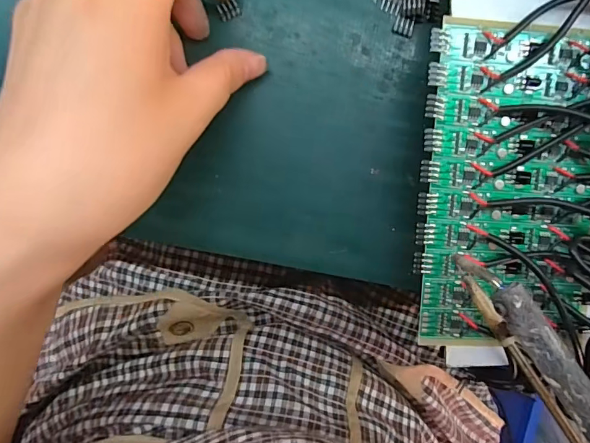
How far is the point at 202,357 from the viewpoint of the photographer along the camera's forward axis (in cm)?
30.2

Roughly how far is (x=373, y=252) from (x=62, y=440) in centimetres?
22.4

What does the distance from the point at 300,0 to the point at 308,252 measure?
0.12 m

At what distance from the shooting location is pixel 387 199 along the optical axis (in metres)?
0.22

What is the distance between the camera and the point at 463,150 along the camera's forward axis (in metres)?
0.18

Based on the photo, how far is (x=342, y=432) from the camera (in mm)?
270

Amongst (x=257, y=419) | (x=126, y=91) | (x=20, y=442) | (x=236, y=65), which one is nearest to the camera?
(x=126, y=91)

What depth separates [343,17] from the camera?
0.689ft

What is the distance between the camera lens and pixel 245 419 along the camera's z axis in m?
0.27

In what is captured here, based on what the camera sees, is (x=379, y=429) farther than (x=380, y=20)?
Yes

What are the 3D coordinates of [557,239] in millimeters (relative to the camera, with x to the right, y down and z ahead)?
(119, 8, 182)

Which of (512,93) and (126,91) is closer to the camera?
(126,91)

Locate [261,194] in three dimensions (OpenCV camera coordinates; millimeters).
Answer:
(-16, -14, 222)

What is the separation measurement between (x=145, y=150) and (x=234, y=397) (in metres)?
0.18

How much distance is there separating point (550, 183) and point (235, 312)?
0.23 meters

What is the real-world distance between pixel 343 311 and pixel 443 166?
0.529 ft

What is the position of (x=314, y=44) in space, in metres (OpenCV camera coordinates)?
(0.010, -0.086, 0.212)

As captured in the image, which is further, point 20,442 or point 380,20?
point 20,442

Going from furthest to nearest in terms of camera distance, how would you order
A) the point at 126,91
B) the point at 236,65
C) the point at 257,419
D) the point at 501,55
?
the point at 257,419 → the point at 236,65 → the point at 501,55 → the point at 126,91

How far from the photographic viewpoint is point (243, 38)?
21.4cm

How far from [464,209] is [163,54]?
13.2cm

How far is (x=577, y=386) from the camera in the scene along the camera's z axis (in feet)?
0.44

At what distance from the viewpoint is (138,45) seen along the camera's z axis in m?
0.15
